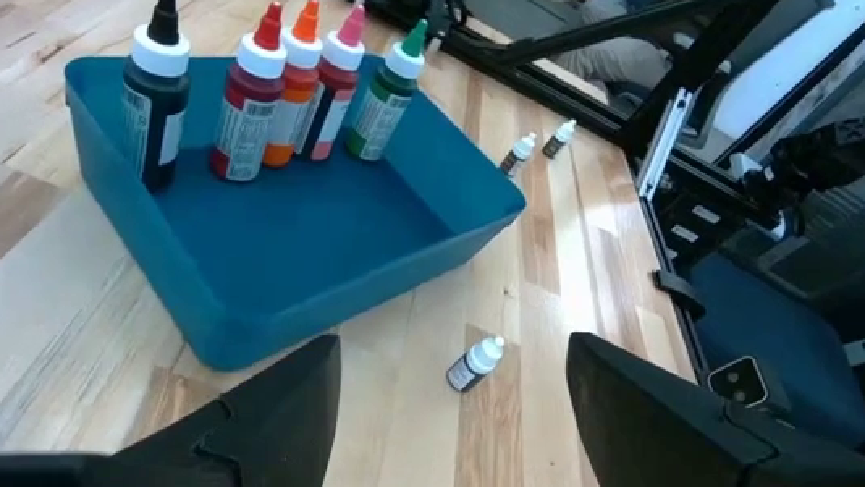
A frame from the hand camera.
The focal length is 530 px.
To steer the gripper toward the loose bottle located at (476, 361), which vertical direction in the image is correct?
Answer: down
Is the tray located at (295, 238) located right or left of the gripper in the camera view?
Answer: left
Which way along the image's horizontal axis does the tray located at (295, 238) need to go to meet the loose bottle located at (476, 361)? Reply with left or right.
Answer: right
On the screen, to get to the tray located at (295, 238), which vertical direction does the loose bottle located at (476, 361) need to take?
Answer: up
